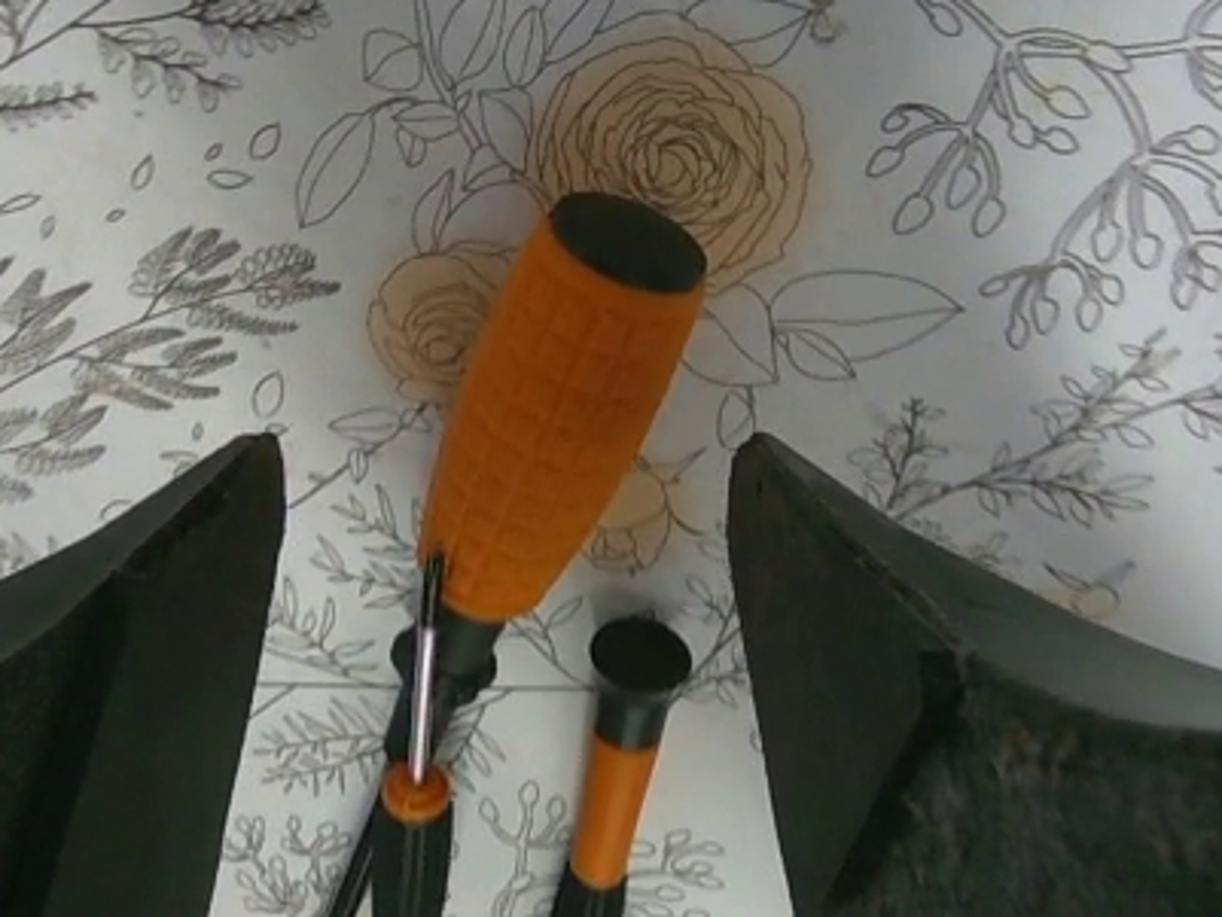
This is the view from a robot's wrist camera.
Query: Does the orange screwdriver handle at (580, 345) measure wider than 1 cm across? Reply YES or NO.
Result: YES.
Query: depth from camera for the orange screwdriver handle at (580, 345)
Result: Around 148 mm.
